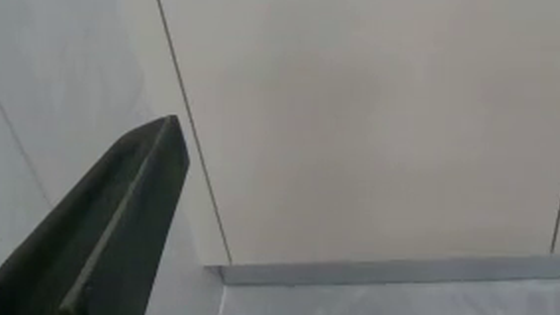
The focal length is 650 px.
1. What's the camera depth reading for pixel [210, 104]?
60.7 cm, roughly.
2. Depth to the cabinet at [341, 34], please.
55.4 cm from the camera.
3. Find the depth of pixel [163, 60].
Around 58.9 cm.
